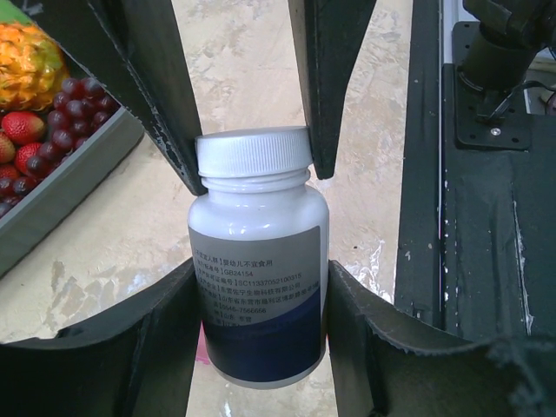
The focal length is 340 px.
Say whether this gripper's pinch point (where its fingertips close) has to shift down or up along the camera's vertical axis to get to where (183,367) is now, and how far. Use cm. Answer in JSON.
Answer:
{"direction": "down", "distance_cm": 2.7}

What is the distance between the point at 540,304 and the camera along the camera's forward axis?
0.271 metres

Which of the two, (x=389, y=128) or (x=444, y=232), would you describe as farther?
(x=389, y=128)

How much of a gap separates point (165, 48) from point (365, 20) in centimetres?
6.0

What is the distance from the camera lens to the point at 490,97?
1.188ft

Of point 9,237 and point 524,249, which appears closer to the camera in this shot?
point 524,249

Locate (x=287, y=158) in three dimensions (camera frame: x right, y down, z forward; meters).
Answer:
(0.001, -0.016, 0.103)

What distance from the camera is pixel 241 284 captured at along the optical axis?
4.21 inches

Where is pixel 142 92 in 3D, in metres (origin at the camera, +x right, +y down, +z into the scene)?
(-0.036, -0.030, 0.085)

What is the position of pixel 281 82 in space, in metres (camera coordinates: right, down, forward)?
(-0.002, -0.165, 0.432)

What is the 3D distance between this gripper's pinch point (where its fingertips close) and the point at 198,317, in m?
0.035

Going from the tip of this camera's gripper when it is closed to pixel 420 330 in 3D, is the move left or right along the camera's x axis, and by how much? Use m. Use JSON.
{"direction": "right", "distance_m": 0.039}

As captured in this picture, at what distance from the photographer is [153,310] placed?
8.7cm

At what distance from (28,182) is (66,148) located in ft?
0.176

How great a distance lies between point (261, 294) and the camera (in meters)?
0.108

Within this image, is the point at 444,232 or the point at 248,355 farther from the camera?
the point at 444,232

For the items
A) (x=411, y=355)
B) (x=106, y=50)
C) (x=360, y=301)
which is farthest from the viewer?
(x=360, y=301)

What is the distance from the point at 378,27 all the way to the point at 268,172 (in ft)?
1.497

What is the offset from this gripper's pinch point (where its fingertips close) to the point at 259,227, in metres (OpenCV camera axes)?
(0.001, -0.020, -0.046)

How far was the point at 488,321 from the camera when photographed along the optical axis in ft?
0.892

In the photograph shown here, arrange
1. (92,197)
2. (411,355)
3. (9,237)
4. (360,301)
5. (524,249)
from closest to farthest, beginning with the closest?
1. (411,355)
2. (360,301)
3. (524,249)
4. (9,237)
5. (92,197)

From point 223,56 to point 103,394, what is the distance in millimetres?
481

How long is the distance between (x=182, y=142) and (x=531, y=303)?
30.3cm

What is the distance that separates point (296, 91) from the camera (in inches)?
16.58

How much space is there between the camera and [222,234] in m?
0.104

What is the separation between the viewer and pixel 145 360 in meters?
0.079

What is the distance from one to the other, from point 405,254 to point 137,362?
0.283 metres
